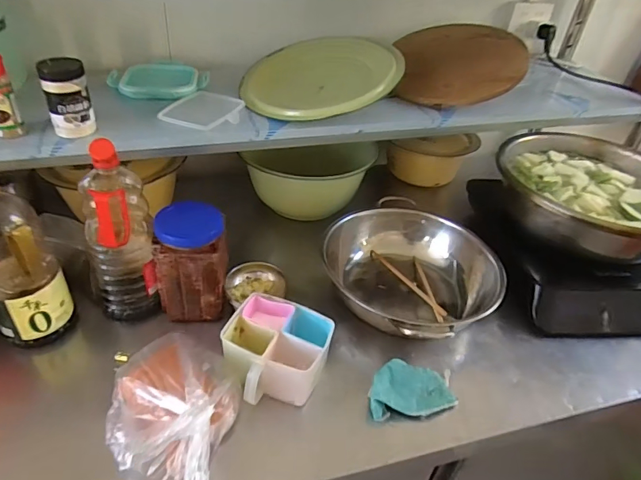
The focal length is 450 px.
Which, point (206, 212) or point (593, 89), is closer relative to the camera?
point (206, 212)

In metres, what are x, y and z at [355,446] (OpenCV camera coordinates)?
(0.049, 0.295, 0.648)

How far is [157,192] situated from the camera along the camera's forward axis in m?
0.894

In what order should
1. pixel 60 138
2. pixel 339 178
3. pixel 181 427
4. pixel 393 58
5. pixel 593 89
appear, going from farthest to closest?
pixel 593 89 → pixel 339 178 → pixel 393 58 → pixel 60 138 → pixel 181 427

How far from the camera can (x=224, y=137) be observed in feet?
2.399

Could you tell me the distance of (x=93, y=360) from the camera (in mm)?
779

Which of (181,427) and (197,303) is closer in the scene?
(181,427)

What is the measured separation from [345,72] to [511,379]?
62.1cm

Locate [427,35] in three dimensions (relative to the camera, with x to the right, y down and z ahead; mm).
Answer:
(238, -460, 1028)

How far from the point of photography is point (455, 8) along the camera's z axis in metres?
1.065

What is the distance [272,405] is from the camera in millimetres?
661

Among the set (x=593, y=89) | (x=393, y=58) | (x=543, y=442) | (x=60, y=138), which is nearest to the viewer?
(x=60, y=138)

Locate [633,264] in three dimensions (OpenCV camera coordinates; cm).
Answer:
(58.7, 4.7, 87.7)

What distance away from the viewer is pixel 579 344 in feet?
2.639

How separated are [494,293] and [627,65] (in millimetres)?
987

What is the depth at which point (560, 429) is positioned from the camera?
1.284m

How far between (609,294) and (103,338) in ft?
3.048

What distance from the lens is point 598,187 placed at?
2.901ft

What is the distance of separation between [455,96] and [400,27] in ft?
1.090

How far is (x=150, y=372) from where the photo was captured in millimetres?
589

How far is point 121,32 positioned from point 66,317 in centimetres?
59.1

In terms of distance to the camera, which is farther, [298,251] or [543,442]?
[543,442]

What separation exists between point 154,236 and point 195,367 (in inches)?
8.56
